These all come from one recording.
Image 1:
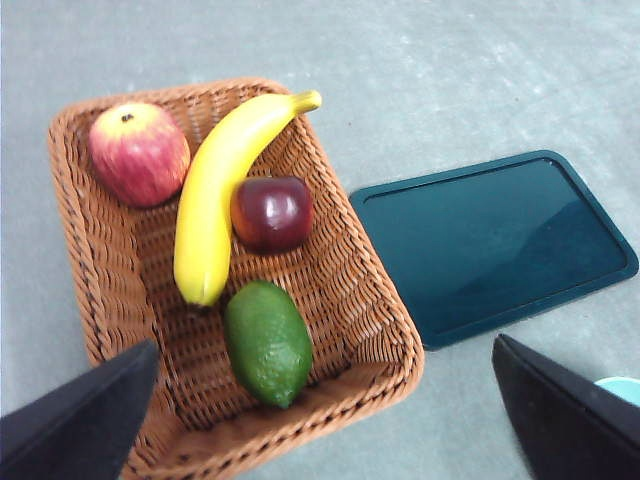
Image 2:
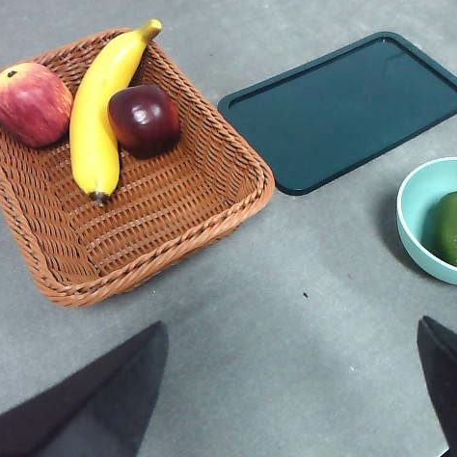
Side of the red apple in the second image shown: left.
